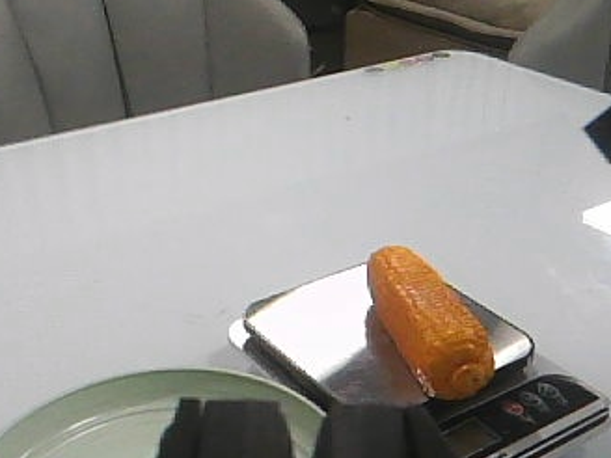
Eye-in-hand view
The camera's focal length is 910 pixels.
Which is further off, the spot at pixel (149, 92) or the spot at pixel (429, 388)?
The spot at pixel (149, 92)
Find the depth of the spot at pixel (509, 99). Measure in cm.
Roughly 104.3 centimetres
depth check: the spot at pixel (15, 431) beyond the spot at pixel (380, 438)?
Yes
what is distance of the spot at pixel (477, 174) to the camera
Measure in cm.
Roughly 85.7 centimetres
How far does the camera sit from the spot at pixel (179, 6), in cm?
Roughly 127.9 centimetres
distance from the spot at pixel (179, 6) to the spot at pixel (380, 438), in cm?
Roughly 123.3 centimetres
How far do you reckon the spot at pixel (509, 99) is from the spot at pixel (429, 388), in cm?
Roughly 62.6 centimetres
